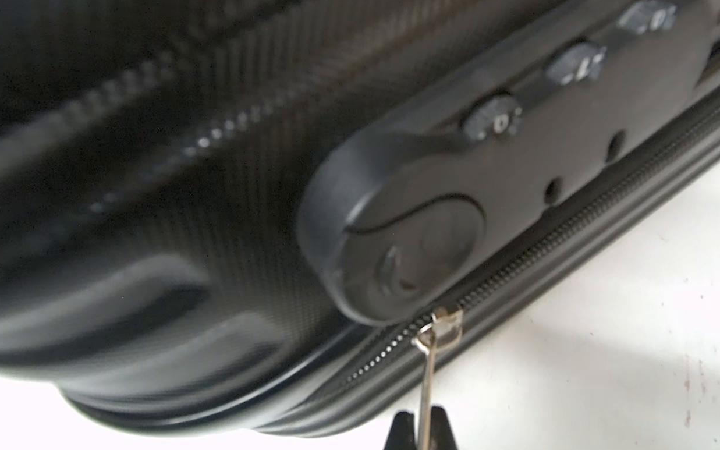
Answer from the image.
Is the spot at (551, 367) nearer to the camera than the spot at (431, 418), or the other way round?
The spot at (431, 418) is nearer.
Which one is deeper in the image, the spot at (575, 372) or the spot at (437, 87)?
The spot at (575, 372) sits farther back.
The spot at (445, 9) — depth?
Approximately 5.8 cm.
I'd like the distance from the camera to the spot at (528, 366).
18.0 cm from the camera.
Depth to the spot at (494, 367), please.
Estimated at 18.5 cm.
